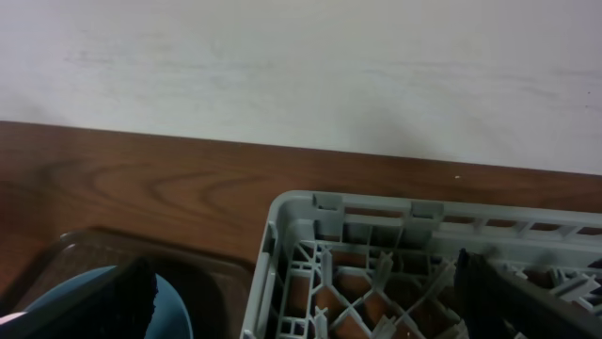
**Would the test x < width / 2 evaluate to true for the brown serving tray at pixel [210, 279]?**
yes

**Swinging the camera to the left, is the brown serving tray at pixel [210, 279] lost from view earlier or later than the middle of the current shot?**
later

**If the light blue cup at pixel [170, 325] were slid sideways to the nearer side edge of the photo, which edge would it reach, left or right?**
left

